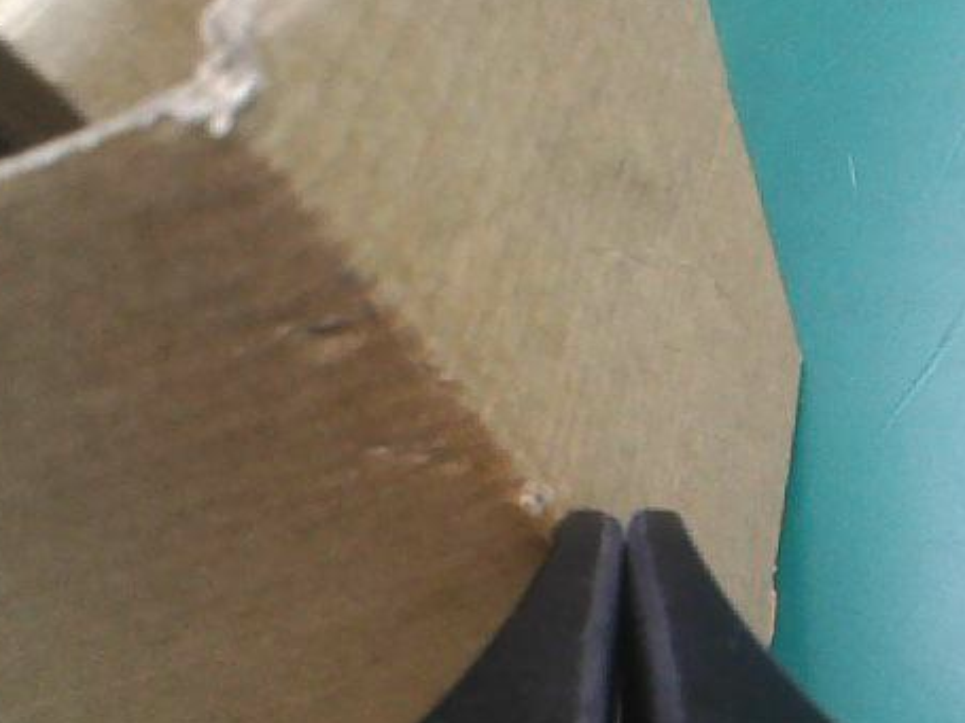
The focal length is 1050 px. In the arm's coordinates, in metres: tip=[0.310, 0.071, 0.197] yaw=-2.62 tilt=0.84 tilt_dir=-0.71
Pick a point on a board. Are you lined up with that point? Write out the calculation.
Board: pixel (255, 384)
Spot straight below the gripper: (812, 682)
Gap right in the image ≈ -0.021 m
Gap up in the image ≈ 0.012 m
Image right, in the arm's axes = (cos(yaw), sin(yaw)) = (cos(-2.62), sin(-2.62)) = (-0.867, -0.498)
Image up, in the arm's axes = (-sin(yaw), cos(yaw)) = (0.498, -0.867)
Move = gap right · image right + gap up · image up = -0.021 · (-0.867, -0.498) + 0.012 · (0.498, -0.867) = (0.024, 0.000) m
New position = tip + move = (0.310, 0.071) + (0.024, 0.000) = (0.334, 0.071) m
Length of the move = √(0.024² + 0.000²) = 0.024 m
Lined up (within 0.02 m)? 0.024 ≥ 0.02, so no
